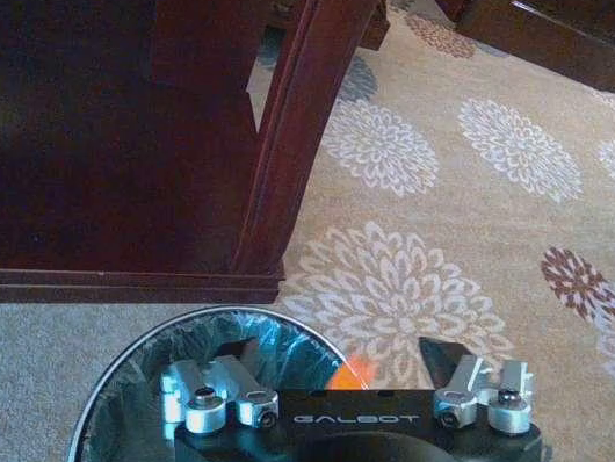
Of the spot at pixel [512, 157] and the spot at pixel [151, 65], the one farther from the camera is the spot at pixel [512, 157].
The estimated distance from the spot at pixel [151, 65] to the spot at pixel [492, 70] is 130 centimeters.
From the lens, the spot at pixel [533, 353] is about 83 centimeters away.
Between the spot at pixel [492, 70] and the spot at pixel [80, 298], the one lying at greater depth is the spot at pixel [492, 70].
The spot at pixel [512, 157] and the spot at pixel [533, 353] sit about 65 centimeters from each other.
The z-distance from the camera to the spot at pixel [518, 6] is 170 centimeters.
